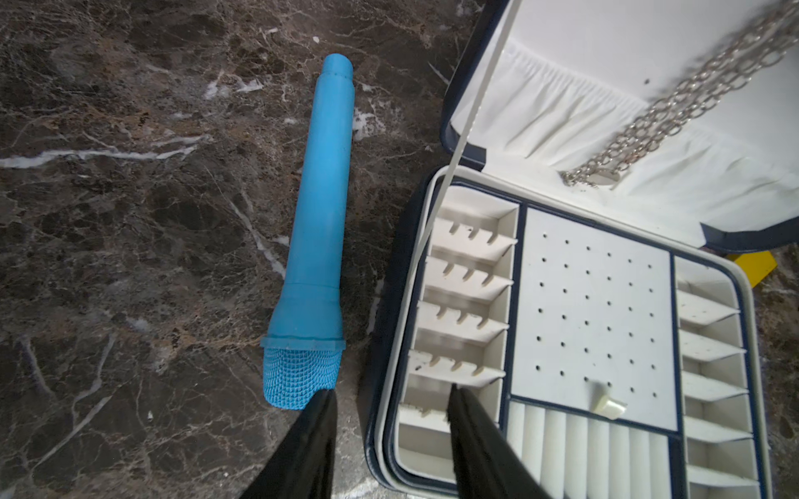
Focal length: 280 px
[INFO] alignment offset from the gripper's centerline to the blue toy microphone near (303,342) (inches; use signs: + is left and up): 1.9, -1.0
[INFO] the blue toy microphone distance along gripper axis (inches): 2.0
